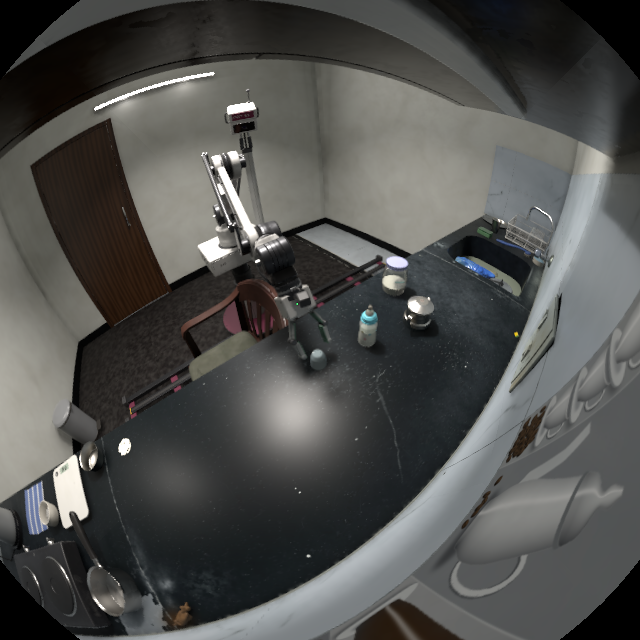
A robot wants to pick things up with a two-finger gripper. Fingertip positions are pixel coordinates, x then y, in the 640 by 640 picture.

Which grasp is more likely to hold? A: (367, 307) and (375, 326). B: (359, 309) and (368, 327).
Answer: A

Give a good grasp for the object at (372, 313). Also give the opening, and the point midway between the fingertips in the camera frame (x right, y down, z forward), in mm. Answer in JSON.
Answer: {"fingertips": [[366, 307], [375, 325]], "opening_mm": 71, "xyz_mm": [132, -9, 618]}

